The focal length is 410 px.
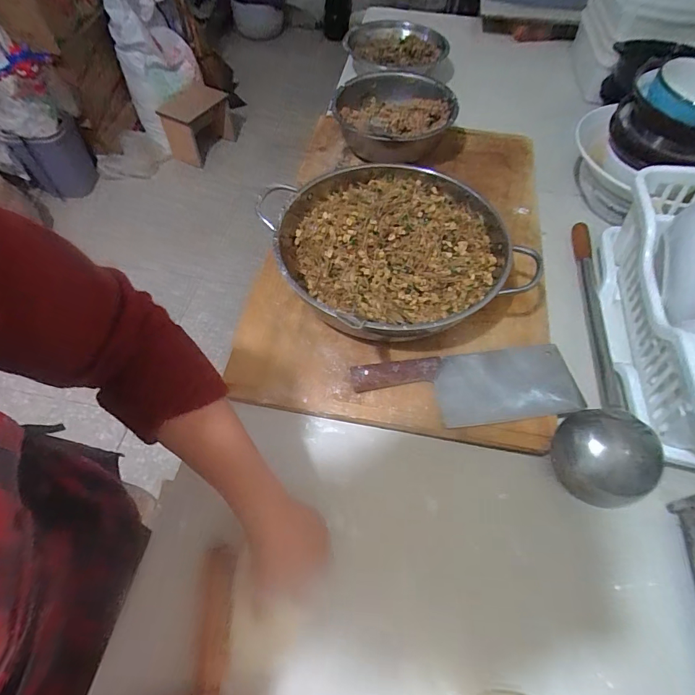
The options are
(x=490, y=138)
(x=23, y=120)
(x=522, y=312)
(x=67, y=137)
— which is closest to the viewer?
(x=522, y=312)

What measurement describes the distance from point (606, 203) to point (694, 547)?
1.846ft

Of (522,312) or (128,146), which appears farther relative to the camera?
(128,146)

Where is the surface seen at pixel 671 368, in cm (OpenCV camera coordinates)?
(37.8, 2.5, 48.2)

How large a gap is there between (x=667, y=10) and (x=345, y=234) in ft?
3.28

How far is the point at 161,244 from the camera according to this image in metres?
1.99

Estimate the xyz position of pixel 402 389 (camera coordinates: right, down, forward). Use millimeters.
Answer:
(71, 54, 531)

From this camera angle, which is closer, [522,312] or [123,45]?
[522,312]

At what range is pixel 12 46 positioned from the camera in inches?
64.94

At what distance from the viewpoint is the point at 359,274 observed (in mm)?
597

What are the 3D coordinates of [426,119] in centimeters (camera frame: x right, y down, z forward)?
(14.7, -42.6, 77.0)

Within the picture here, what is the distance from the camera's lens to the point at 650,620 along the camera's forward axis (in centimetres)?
44.7

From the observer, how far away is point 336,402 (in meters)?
0.53

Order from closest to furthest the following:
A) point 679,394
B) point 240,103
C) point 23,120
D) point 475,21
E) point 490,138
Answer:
point 679,394, point 490,138, point 475,21, point 23,120, point 240,103

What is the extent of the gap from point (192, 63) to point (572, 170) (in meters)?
2.19

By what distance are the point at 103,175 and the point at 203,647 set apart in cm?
238.1

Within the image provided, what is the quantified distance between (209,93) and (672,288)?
7.609ft

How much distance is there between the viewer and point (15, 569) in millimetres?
203

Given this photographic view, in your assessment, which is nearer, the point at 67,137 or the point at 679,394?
the point at 679,394

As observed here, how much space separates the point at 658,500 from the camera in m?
0.50

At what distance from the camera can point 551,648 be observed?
406 mm

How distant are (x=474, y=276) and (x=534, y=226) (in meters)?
0.22

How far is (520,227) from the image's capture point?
0.73 metres
